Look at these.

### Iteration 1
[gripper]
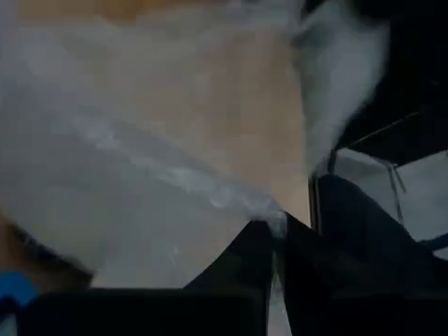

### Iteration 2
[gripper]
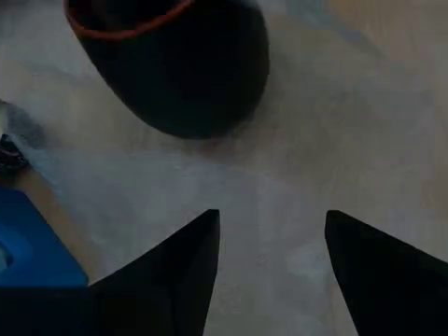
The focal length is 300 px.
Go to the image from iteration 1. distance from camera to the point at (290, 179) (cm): 36.8
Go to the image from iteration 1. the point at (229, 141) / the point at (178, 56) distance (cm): 10.7
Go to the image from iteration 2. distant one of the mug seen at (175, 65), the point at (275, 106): point at (275, 106)
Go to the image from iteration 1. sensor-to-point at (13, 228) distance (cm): 18.9
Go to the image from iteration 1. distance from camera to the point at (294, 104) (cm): 43.3
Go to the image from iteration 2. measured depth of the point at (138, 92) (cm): 17.0
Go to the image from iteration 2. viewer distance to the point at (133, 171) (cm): 25.0
